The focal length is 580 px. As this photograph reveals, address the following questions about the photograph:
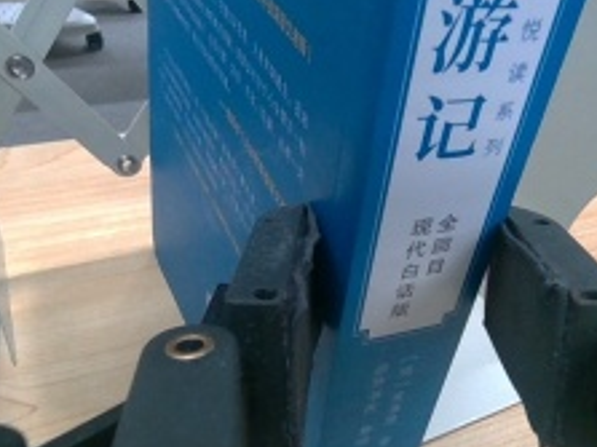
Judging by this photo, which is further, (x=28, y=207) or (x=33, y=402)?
(x=28, y=207)

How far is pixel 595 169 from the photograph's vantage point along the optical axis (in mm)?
205

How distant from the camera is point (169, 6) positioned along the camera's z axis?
188mm

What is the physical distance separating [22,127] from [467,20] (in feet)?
5.28

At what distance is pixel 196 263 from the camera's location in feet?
0.69

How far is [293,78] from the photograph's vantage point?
0.09 m

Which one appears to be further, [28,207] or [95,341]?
[28,207]

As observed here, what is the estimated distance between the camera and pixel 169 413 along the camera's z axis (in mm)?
59

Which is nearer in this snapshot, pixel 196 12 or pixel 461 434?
pixel 196 12

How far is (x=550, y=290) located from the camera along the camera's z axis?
0.07 metres

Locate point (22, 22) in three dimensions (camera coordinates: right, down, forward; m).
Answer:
(-0.099, -0.072, 0.214)

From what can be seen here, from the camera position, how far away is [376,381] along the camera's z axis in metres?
0.10

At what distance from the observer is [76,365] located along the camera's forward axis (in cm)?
23.7

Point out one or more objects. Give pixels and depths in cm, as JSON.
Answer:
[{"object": "blue book", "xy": [402, 100], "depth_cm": 6.8}]

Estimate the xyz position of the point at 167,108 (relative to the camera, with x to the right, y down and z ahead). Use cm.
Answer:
(-4.6, -4.1, 21.1)

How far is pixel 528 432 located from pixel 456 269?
174 mm

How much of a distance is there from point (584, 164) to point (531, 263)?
0.502 feet

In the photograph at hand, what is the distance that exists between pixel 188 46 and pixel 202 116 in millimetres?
22
